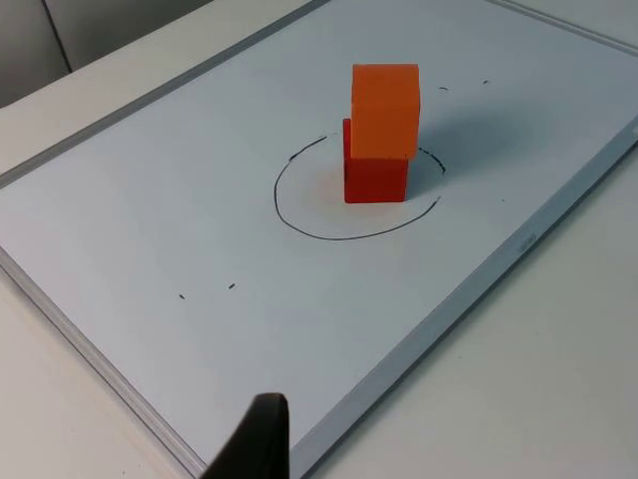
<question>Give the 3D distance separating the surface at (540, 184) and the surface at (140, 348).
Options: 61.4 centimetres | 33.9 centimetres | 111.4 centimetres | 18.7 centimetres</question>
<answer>33.9 centimetres</answer>
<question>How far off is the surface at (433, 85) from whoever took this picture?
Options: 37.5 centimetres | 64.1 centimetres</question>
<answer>64.1 centimetres</answer>
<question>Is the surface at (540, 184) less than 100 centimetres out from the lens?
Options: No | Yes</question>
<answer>Yes</answer>
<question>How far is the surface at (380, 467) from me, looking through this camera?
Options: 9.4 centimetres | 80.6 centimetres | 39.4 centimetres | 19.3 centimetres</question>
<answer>39.4 centimetres</answer>
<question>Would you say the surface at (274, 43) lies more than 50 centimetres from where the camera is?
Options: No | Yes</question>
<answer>Yes</answer>
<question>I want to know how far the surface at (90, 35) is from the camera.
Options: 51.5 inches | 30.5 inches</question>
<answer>30.5 inches</answer>
